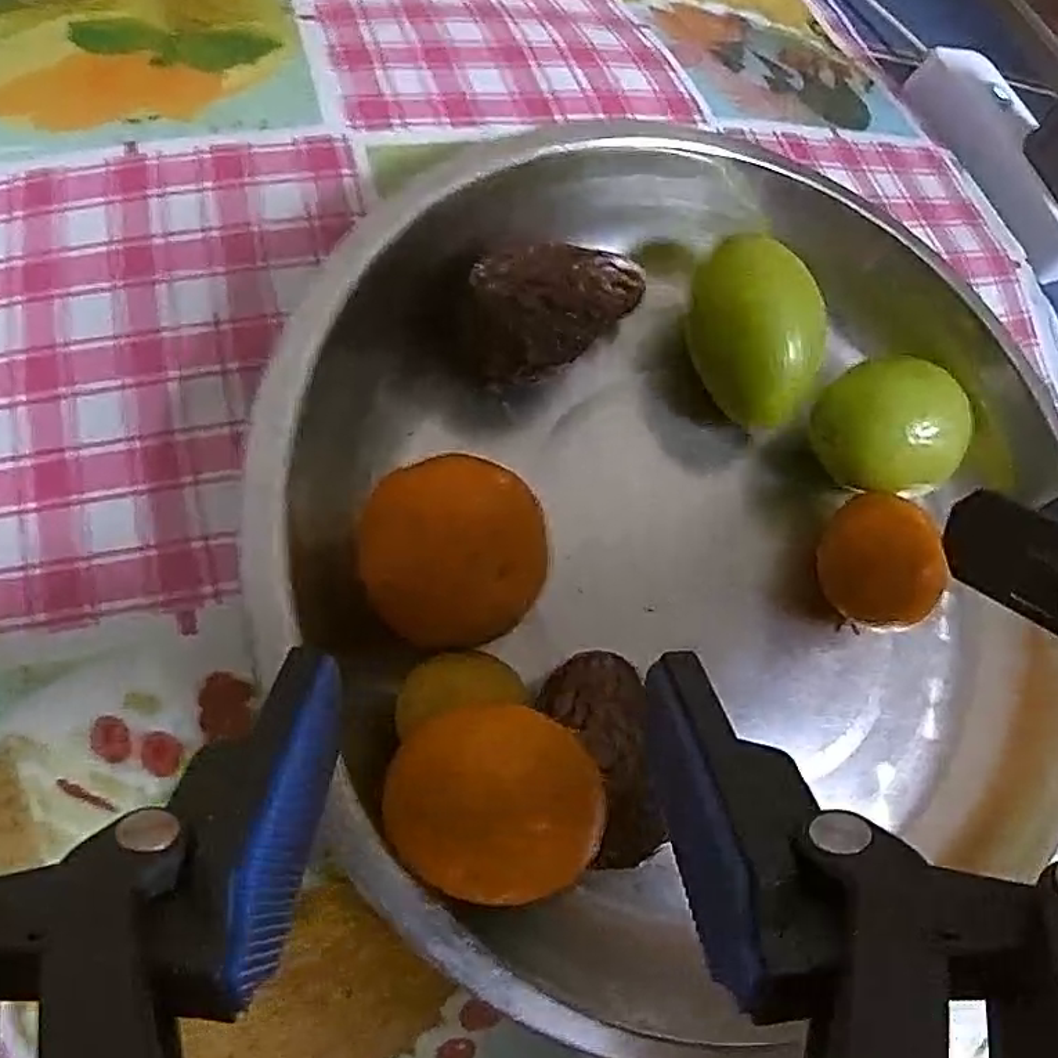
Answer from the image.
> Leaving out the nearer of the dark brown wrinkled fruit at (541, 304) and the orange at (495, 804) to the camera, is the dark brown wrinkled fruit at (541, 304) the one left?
yes
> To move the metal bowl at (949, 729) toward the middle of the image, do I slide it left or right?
left
